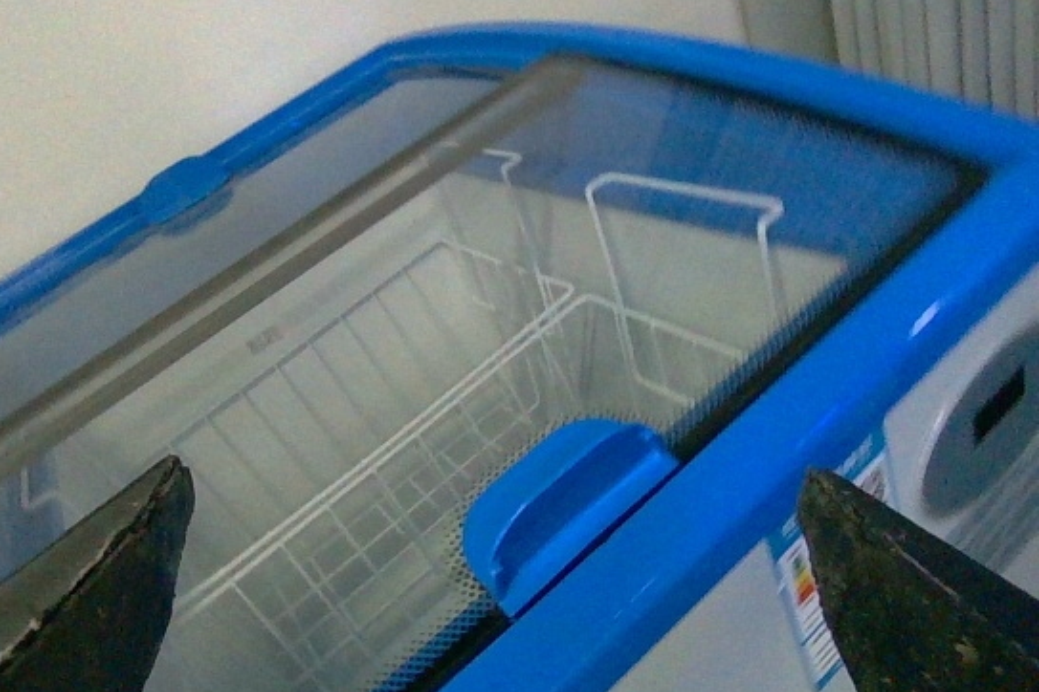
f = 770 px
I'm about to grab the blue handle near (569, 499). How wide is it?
Around 3.6 centimeters, I'd say.
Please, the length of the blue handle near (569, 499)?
It's 7.4 centimeters long.
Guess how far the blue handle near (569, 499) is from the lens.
25.2 centimeters from the camera.
